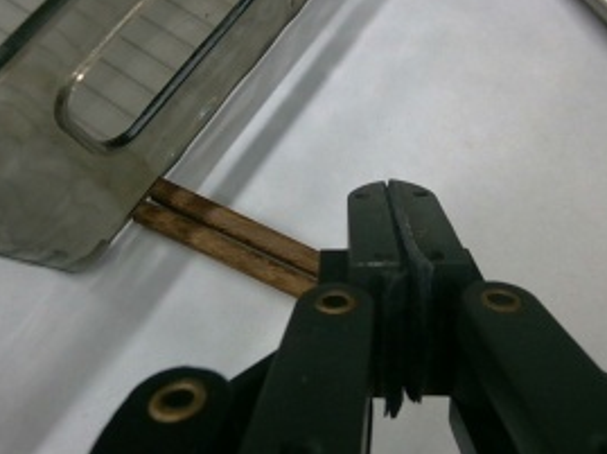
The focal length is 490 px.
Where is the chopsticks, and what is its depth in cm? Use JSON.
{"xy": [233, 240], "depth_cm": 14.6}
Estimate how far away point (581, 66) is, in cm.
17.0
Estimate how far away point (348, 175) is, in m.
0.16
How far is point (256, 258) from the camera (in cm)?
14.4
